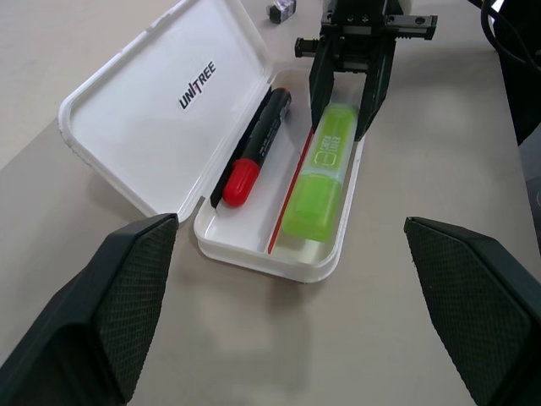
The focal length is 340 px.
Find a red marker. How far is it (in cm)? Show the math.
Location: (247, 167)
Opposite edges: (247, 142), (267, 151)
Span in the image = √((267 − 247)² + (151 − 142)²) = 22 px
Physical span ≈ 1.6 cm
Distance = focal length × physical span ÷ span in the image = 340 × 1.6 ÷ 22 = 24.7 cm
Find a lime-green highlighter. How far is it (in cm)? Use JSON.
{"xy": [313, 206], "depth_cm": 19.3}
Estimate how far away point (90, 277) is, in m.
0.064
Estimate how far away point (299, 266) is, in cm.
18.4
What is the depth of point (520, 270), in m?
0.066
